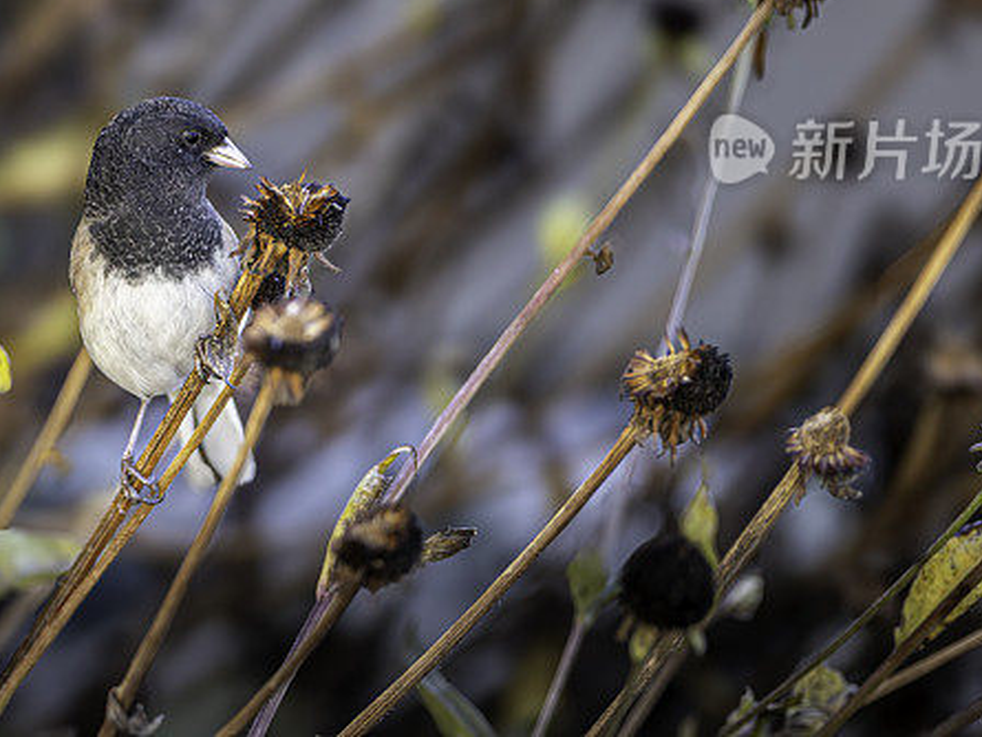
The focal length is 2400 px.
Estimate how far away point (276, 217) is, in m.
0.71
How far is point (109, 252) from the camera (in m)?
0.78
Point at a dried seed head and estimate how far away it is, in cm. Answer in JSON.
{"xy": [676, 391], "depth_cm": 75.5}
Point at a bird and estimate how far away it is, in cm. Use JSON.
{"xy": [159, 268], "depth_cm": 77.0}
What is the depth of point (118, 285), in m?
0.77
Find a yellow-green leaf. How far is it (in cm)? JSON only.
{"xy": [974, 552], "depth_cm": 81.9}
